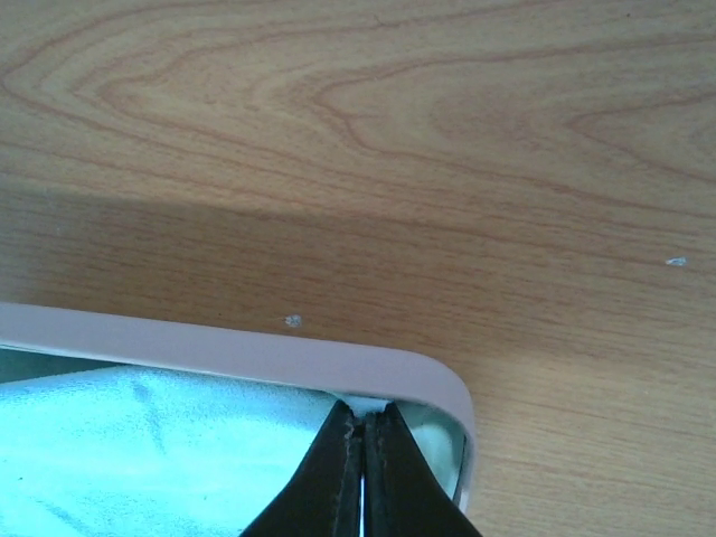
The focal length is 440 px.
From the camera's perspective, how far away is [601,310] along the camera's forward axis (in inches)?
4.49

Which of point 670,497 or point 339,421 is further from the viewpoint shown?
point 670,497

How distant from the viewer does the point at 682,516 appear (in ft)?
0.38

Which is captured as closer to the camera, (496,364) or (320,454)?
(320,454)

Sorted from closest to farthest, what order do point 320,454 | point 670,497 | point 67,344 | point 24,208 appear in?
point 320,454 → point 67,344 → point 670,497 → point 24,208

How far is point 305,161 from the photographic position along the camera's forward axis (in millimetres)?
122

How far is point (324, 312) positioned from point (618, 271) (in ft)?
0.26

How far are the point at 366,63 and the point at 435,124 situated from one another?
0.082ft

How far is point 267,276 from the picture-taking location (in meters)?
0.13

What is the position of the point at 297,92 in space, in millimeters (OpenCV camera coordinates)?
(-17, -48, 121)

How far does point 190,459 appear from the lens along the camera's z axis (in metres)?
0.11

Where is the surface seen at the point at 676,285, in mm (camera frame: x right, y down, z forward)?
(82, 5, 111)

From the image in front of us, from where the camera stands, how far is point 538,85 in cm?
11.1

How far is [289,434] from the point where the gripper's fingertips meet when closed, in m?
0.02

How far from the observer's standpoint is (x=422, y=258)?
12.0 centimetres

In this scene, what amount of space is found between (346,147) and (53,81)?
0.304 feet

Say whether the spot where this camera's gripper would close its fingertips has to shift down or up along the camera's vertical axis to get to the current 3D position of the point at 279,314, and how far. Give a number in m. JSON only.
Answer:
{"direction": "up", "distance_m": 0.019}

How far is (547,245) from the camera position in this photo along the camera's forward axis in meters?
0.12

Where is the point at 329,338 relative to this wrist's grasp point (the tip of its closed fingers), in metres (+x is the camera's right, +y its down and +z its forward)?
(-0.010, -0.012, 0.030)

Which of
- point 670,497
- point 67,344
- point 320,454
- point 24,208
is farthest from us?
point 24,208

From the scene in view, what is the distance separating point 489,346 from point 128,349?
0.292 ft

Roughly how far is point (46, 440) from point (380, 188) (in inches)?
4.23

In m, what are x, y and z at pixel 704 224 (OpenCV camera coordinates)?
(0.087, -0.011, 0.109)

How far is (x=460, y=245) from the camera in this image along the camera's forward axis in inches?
4.64

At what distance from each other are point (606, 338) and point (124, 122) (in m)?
0.15

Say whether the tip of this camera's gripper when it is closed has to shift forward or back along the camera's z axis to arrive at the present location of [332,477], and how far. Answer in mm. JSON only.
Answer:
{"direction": "back", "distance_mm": 34}
